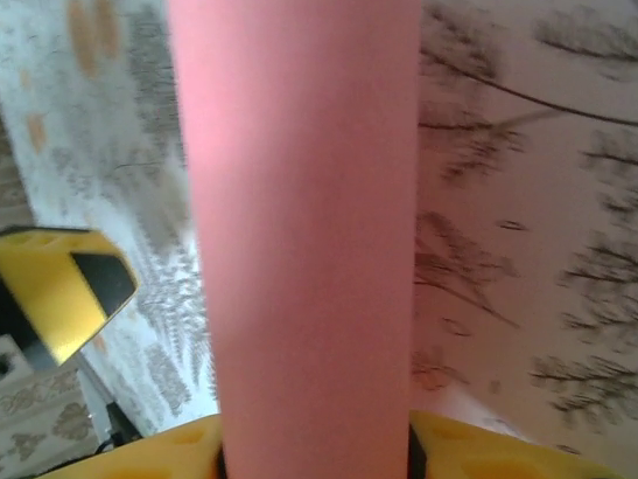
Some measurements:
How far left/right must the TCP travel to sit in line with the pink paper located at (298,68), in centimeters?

Left 0.3 centimeters

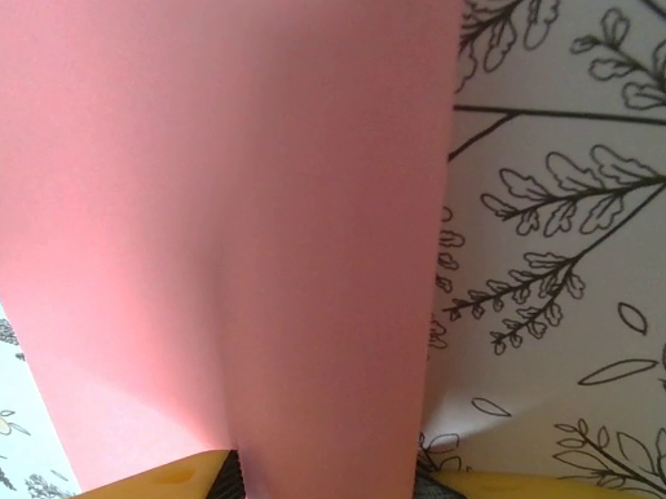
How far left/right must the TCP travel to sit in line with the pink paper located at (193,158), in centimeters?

Left 2.1 centimeters

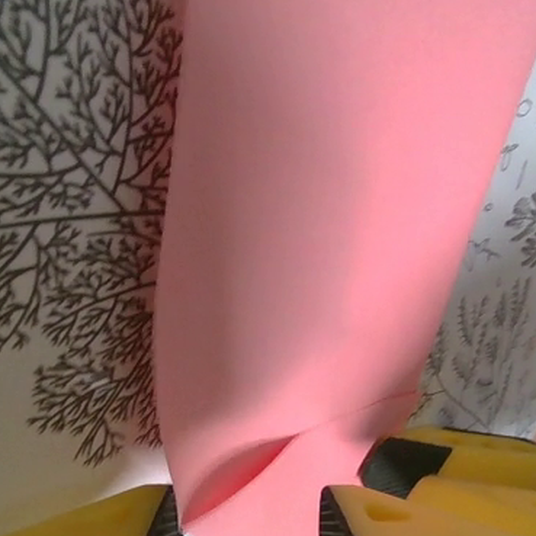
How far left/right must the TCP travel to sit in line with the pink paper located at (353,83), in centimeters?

Right 1.7 centimeters

